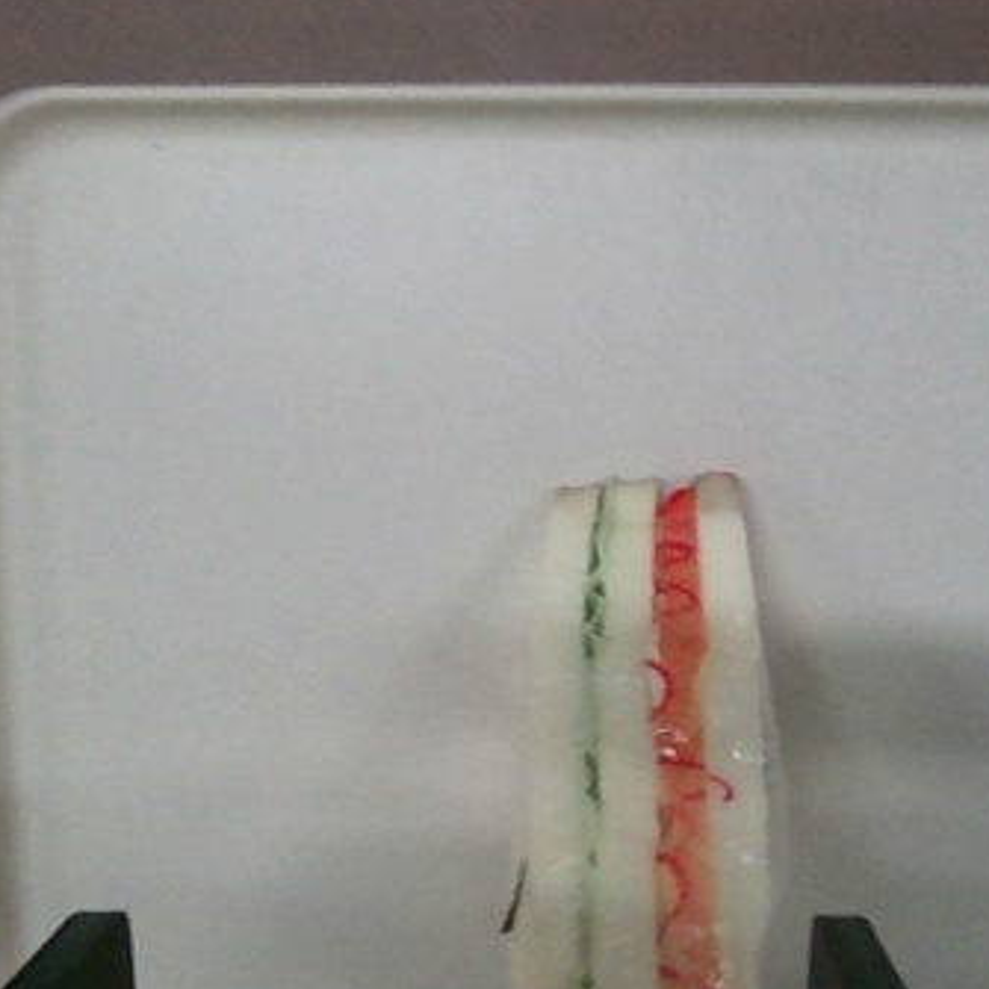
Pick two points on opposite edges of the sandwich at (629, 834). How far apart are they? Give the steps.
Real size ≈ 5.0 cm
Opposite edges: (517, 831), (774, 838)
Apparent size = √((774 − 517)² + (838 − 831)²) = 257 px
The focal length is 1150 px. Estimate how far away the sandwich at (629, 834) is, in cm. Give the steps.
Depth = focal length × real size / apparent size = 1150 × 5.0 / 257 = 22.4 cm
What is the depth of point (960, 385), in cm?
28.0
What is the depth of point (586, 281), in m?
0.283
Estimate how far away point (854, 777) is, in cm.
29.6
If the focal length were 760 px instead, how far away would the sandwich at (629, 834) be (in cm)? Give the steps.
Depth = focal length × real size / apparent size = 760 × 5.0 / 257 = 14.8 cm
